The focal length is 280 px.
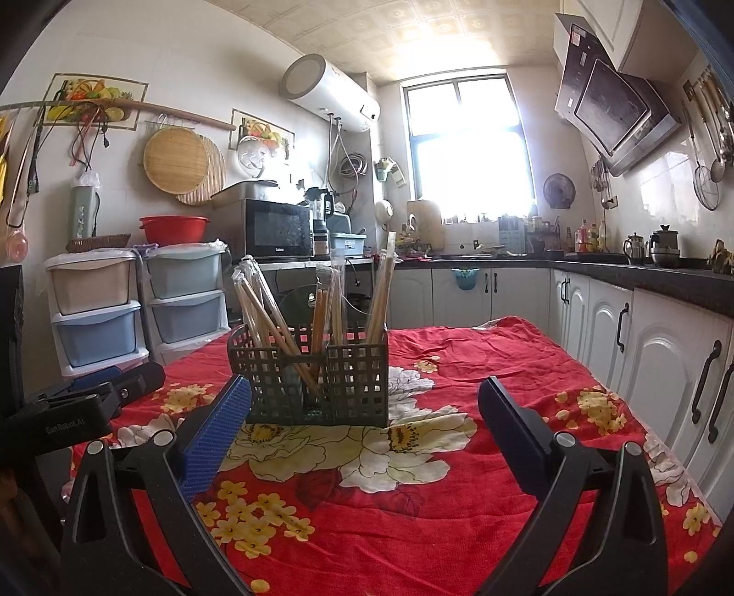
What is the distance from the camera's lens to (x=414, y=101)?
7.782 feet

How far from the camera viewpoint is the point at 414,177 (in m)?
2.45

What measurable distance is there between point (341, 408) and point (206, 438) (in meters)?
0.23

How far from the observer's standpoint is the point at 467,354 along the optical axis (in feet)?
1.56

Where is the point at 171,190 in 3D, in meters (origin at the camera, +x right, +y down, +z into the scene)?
(-0.876, -0.505, 0.985)

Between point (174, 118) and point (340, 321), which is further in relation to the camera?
point (174, 118)

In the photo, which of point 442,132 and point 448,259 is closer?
point 448,259

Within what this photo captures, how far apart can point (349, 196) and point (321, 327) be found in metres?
2.19

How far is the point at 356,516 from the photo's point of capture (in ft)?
0.55

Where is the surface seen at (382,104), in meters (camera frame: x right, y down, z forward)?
(0.191, -2.047, 2.390)

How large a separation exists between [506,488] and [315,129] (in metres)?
2.40

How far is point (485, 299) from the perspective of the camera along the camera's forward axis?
1.73m

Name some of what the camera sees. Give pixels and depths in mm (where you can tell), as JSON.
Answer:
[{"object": "dark green perforated utensil caddy", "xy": [312, 381], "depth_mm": 287}, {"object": "red floral tablecloth", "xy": [481, 367], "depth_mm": 416}, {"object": "dark counter", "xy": [662, 279]}, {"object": "microwave", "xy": [275, 229], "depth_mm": 1187}]

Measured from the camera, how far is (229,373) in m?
0.45

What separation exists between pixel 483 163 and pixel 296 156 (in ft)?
5.29

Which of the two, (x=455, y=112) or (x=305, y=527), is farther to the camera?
(x=455, y=112)

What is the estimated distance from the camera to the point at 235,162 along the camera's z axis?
134.4 centimetres

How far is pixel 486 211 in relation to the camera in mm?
2201
